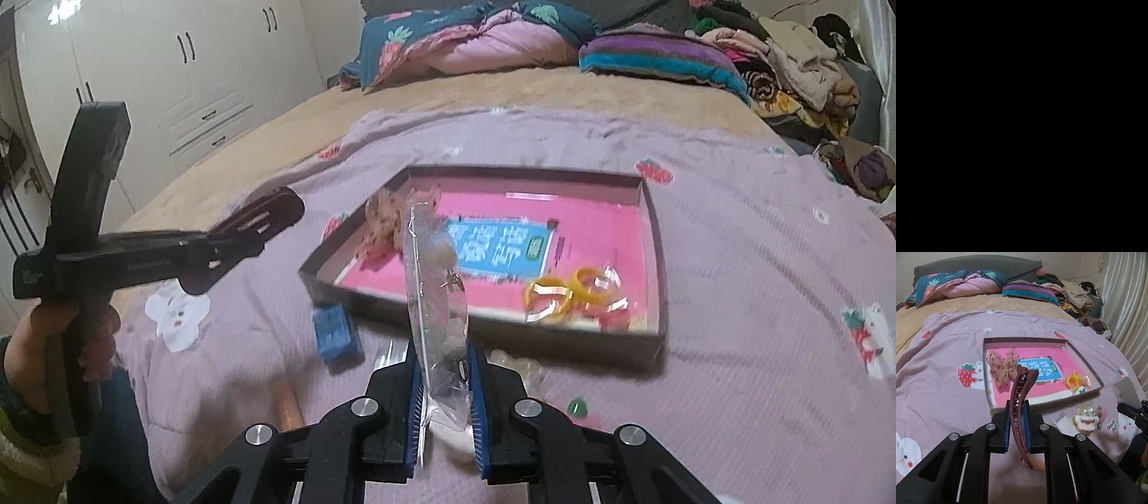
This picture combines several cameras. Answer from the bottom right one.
What distance separates the shallow tray located at (1081, 359) from the camera? A rough figure will do.
Answer: approximately 358 mm
Can you tell how far the dark red hair clip located at (1019, 401) is from the camera? A rough figure will do.
Answer: approximately 102 mm
Between the spot at pixel (1048, 347) and the dotted bow located at (1003, 366), which is at greater depth?
Answer: the spot at pixel (1048, 347)
camera to the purple blanket located at (929, 388) distance pls
A rough figure will do.
Answer: approximately 215 mm
Tell me: the pearl clip located at (1086, 416) or the spot at pixel (964, 323), which is nearer the camera?
Answer: the pearl clip located at (1086, 416)
